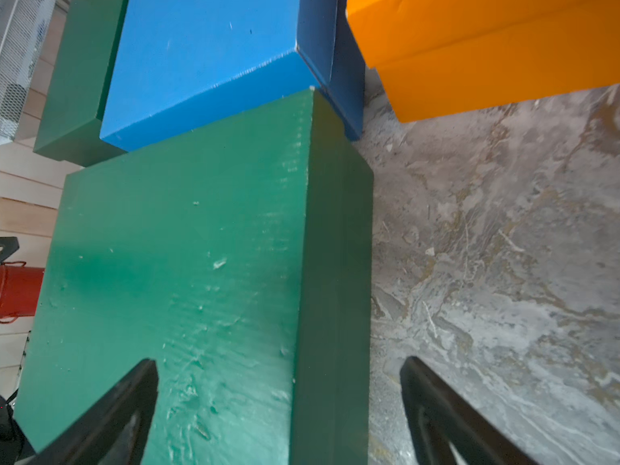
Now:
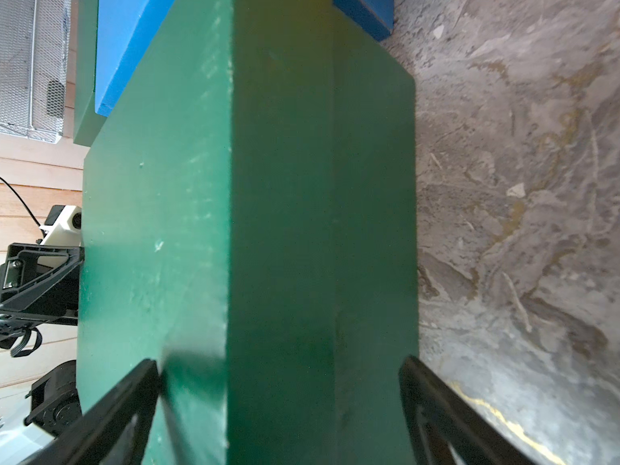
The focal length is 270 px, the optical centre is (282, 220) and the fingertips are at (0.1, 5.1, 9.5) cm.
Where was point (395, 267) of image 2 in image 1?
[360, 296]
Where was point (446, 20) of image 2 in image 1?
[394, 142]
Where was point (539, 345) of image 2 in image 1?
[441, 345]
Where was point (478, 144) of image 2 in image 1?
[410, 220]
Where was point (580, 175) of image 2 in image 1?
[460, 247]
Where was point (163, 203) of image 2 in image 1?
[232, 236]
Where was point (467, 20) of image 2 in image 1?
[406, 146]
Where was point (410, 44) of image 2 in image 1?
[372, 149]
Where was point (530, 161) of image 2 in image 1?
[437, 235]
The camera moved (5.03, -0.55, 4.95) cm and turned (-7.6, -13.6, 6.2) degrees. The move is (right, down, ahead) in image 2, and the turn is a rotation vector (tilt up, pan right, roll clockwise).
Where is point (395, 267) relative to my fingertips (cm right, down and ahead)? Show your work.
Same point in image 1: (360, 296)
Lens distortion: small
Corrected for the turn = (360, 296) rotated by (7.6, 13.6, -6.2) degrees = (439, 251)
Parallax in x = 439 - 395 = 44 px
Pixels from centre = 439 - 282 = 157 px
Depth = (focal length * move right - pixels from centre * move ahead) / parallax = (270 * 5.03 - 157 * 4.95) / 44 = (1358.1 - 777.15) / 44 = 580.95 / 44 = 13.2 cm
Right of the camera ~ 5.6 cm
Down from the camera ~ 2.1 cm
From the fingertips = (right, down, depth) - fingertips = (5.6, 2.1, 13.2) - (0.1, 5.1, 9.5) = (5.5, -3.0, 3.7) cm
Is that point where the fingertips would close? no
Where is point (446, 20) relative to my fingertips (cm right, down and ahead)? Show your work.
Same point in image 1: (394, 142)
Lens distortion: small, but non-square pixels can throw off triangulation
Depth ~ 14.0 cm
Right of the camera ~ 8.6 cm
Down from the camera ~ -9.7 cm
From the fingertips = (right, down, depth) - fingertips = (8.6, -9.7, 14.0) - (0.1, 5.1, 9.5) = (8.5, -14.8, 4.5) cm
Is that point where the fingertips would close? no
